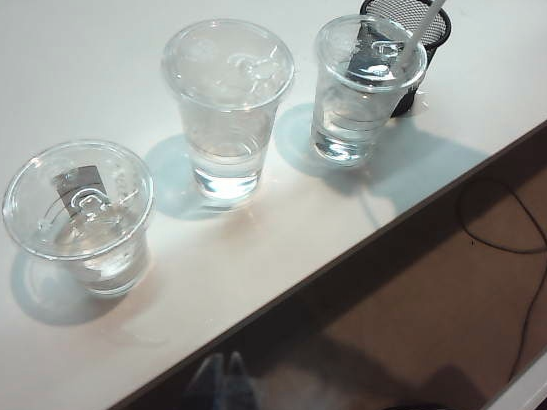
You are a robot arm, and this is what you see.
Query: How much farther away does pixel (365, 343) sit than pixel (355, 20)? Round it. Tell me briefly.
Result: Around 0.72 m, I think.
Query: Tell me the distance between the camera and pixel (182, 252). Round it. Tell me briefly.
Result: 0.41 m.
Query: How far is pixel (355, 20) away from pixel (365, 343)? Round it. Tell me briefly.
Result: Straight line: 0.89 m.
Query: What's the 3D distance pixel (374, 267) to pixel (182, 252)? Round it. Tell me briefly.
Result: Approximately 0.91 m.
